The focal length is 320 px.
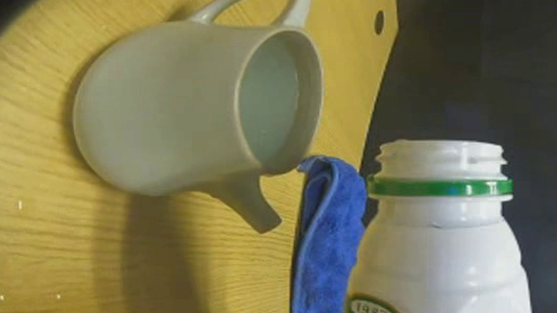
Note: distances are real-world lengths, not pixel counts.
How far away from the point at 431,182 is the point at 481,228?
1.9 centimetres

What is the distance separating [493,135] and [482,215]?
0.441 m

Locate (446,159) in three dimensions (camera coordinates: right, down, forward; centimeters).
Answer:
(4.3, 0.0, 7.4)

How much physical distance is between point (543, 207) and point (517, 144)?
0.122 metres

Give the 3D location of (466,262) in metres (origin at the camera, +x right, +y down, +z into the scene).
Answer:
(0.045, 0.029, 0.064)

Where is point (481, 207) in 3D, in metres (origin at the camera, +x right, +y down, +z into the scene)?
(0.051, 0.014, 0.068)

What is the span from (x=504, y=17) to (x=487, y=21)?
31 millimetres

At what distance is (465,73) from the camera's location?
42.1 centimetres

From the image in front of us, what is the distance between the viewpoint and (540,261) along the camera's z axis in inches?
12.57

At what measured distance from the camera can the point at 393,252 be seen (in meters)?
0.074

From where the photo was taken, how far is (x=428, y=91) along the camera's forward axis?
1.500 ft

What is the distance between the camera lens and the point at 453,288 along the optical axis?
0.062 metres

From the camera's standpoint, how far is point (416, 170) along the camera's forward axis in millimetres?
78

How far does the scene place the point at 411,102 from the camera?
473 mm

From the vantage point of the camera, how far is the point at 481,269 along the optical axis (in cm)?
6.2

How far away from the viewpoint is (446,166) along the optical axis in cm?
7.4
